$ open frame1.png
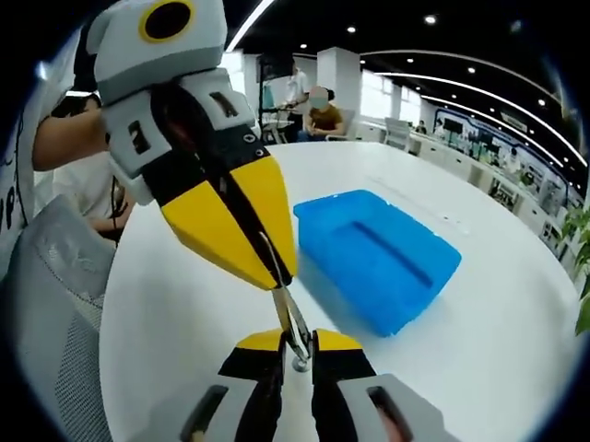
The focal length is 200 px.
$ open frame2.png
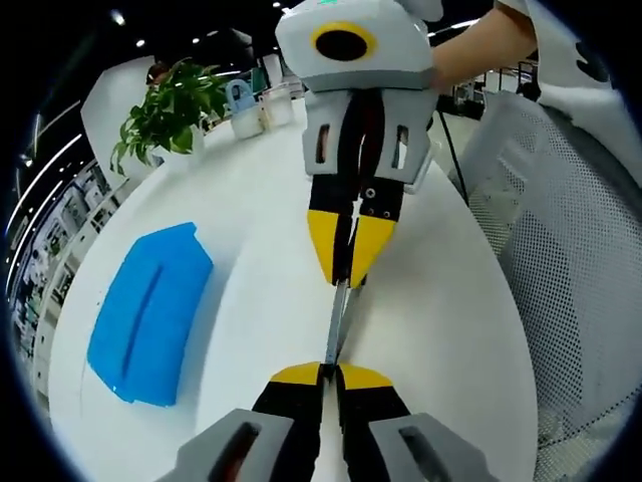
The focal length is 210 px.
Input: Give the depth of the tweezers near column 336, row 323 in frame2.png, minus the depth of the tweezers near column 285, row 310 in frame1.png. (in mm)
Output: 52mm
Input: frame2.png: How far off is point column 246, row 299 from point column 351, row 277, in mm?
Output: 98mm
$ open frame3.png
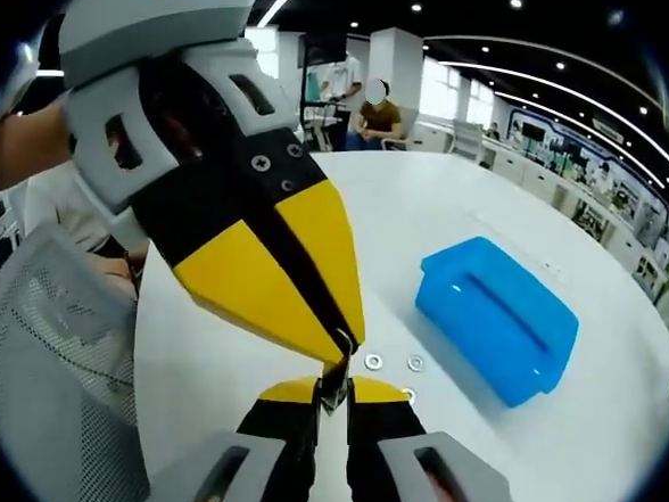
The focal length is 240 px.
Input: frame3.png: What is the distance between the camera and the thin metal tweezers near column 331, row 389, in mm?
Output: 90mm
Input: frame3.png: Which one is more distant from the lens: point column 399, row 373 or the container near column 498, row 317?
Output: the container near column 498, row 317
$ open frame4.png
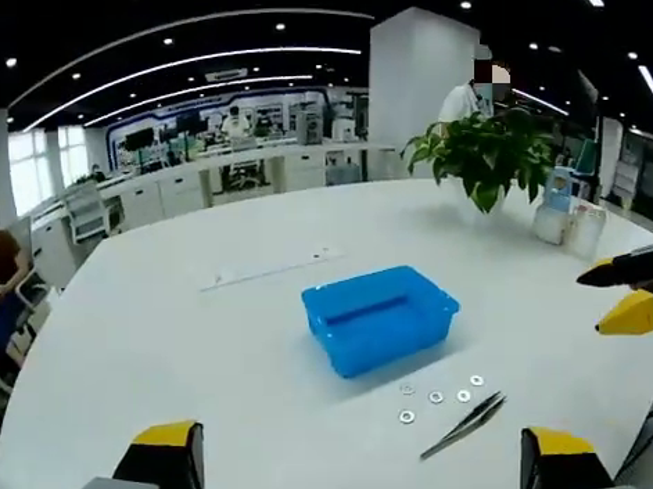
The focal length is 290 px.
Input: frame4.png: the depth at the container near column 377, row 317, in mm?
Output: 391mm
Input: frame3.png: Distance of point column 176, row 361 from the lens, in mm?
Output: 161mm
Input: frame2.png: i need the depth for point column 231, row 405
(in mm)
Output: 112mm
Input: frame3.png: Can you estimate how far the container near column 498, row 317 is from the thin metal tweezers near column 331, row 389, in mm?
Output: 224mm
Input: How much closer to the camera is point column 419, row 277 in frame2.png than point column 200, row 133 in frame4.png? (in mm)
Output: 4461mm
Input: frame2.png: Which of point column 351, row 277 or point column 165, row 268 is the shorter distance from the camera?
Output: point column 351, row 277
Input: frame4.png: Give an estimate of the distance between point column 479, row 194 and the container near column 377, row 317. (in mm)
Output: 434mm
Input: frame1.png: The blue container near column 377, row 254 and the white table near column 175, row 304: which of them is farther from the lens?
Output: the blue container
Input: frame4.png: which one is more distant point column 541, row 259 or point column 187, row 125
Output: point column 187, row 125
